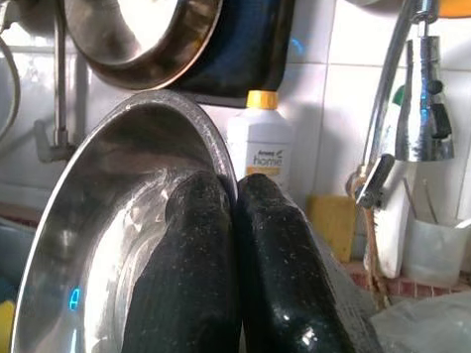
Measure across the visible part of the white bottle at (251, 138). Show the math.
Actual size ~ 8.1 cm
Opposite edges: (227, 137), (291, 141)
Apparent size = sqrt((291 - 227)**2 + (141 - 137)**2) = 64 px
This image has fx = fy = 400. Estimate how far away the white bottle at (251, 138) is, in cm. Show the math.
Depth = focal length * actual size / apparent size = 400 * 8.1 / 64 = 50.6 cm
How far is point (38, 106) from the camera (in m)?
0.682
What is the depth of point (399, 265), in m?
0.502
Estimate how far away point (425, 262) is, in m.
0.495
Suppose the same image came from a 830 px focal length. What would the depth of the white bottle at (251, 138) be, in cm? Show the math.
Depth = focal length * actual size / apparent size = 830 * 8.1 / 64 = 105.0 cm
